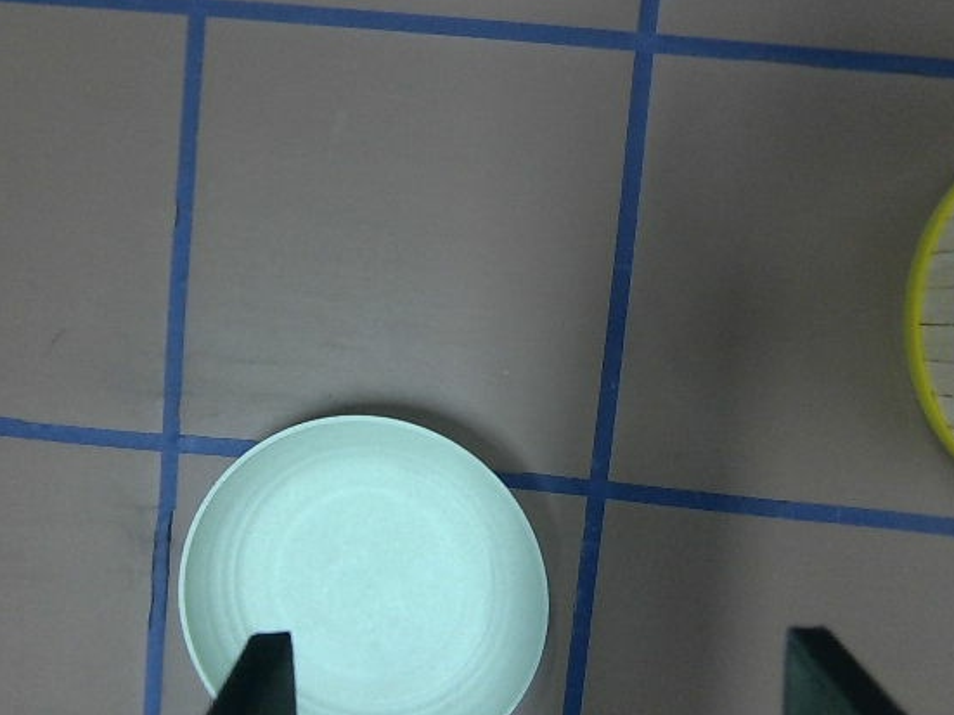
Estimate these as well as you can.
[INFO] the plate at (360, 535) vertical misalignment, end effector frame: down: 0.072 m
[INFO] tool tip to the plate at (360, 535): 0.305 m
